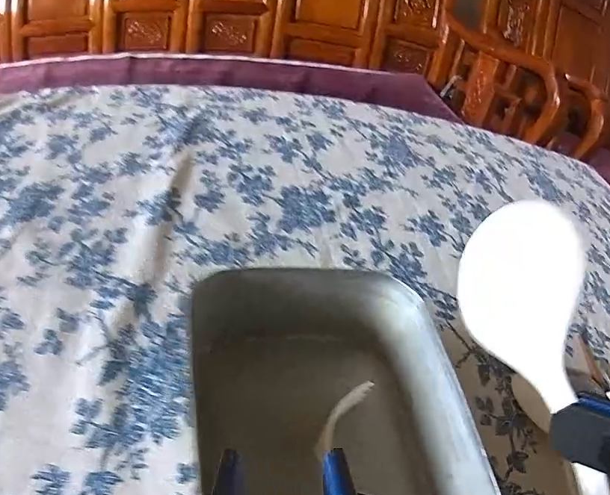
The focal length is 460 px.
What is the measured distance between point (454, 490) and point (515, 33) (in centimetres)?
141.9

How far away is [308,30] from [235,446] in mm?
1162

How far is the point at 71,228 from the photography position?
316 millimetres

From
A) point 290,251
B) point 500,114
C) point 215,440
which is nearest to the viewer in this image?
point 215,440

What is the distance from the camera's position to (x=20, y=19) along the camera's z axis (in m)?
0.97

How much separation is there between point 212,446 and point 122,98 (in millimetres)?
463

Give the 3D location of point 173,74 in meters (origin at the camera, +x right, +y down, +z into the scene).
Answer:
(-0.278, -0.394, 0.939)

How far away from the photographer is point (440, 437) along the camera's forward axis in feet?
0.68

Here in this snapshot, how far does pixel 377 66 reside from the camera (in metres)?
1.21

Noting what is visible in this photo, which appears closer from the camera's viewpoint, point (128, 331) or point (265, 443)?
point (265, 443)

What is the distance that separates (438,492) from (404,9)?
1.26m

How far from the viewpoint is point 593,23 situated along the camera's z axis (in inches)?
47.17

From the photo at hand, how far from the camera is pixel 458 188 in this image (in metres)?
0.48

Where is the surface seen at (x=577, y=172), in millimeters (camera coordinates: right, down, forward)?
(456, -151, 679)

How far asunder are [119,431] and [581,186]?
70.3cm

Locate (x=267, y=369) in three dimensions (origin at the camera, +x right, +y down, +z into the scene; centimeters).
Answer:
(-2.0, 6.7, 24.7)

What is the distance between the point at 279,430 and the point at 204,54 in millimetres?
1079

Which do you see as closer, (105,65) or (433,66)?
(105,65)

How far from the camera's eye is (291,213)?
0.38 m

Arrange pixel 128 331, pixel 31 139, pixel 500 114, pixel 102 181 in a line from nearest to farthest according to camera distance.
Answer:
pixel 128 331 → pixel 102 181 → pixel 31 139 → pixel 500 114

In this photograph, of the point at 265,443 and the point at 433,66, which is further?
the point at 433,66

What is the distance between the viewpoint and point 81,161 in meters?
0.39

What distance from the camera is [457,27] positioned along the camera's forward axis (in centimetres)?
109.6
